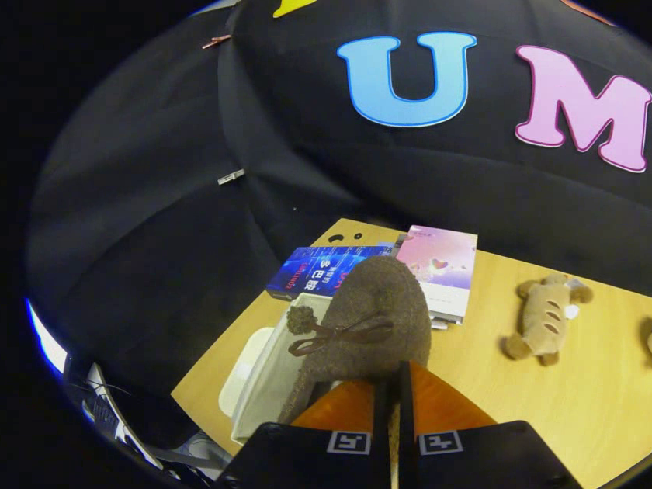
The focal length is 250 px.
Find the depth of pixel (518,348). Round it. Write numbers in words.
Thirty centimetres.
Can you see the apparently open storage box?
Yes.
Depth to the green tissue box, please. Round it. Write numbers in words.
Not in view.
